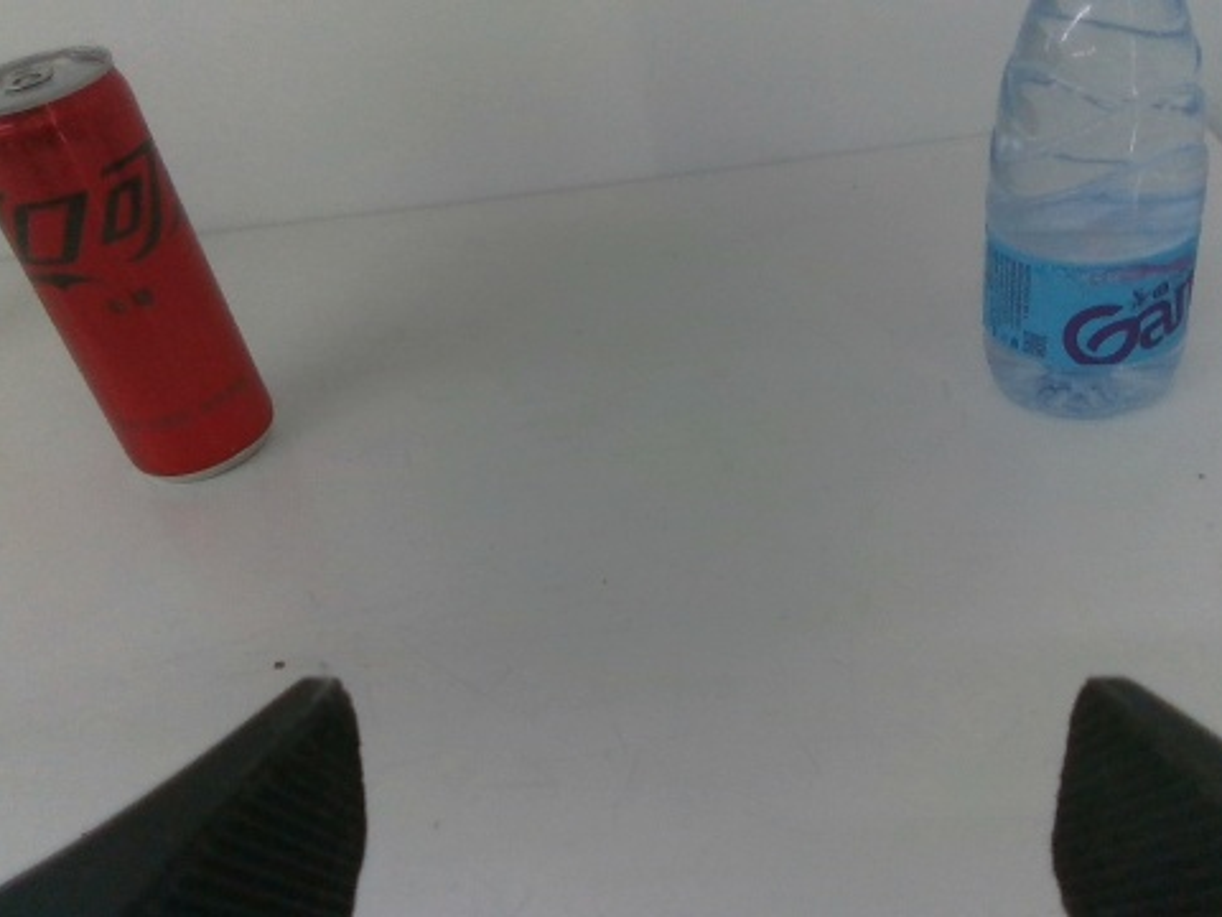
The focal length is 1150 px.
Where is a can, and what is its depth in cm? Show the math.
Position in the image: (110, 268)
Endpoints: (15, 62), (217, 467)
Apparent size = sqrt((217 - 15)^2 + (467 - 62)^2) = 453 px
Real size: about 15.2 cm
Distance = focal length * real size / apparent size = 1150 * 15.2 / 453 = 38.6 cm
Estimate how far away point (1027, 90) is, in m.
0.343
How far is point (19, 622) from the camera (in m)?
0.386
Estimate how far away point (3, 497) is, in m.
0.448
